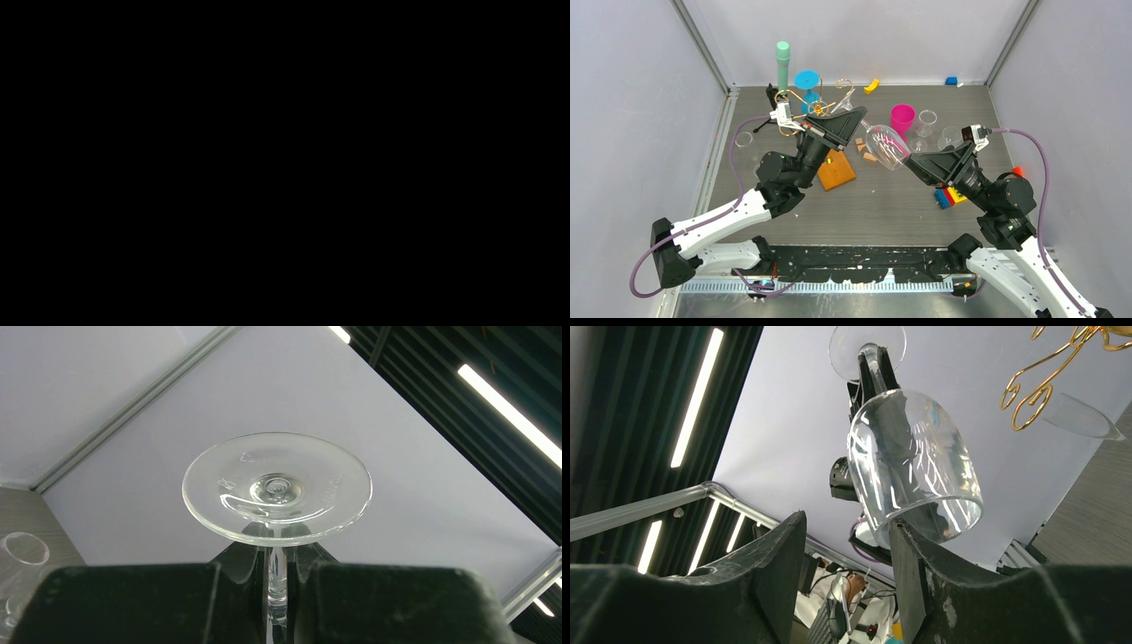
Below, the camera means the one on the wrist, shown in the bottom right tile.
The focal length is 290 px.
<question>Side of the bowl at (907, 459) with respect to the end effector: left or right? Reply in plain English.</question>
<answer>Confirmed: right.</answer>
<question>How far away along the pointing direction is the bowl at (907, 459) from the gripper fingertips (cm)? Reply in plain English.</question>
<answer>1.6 cm or so.</answer>
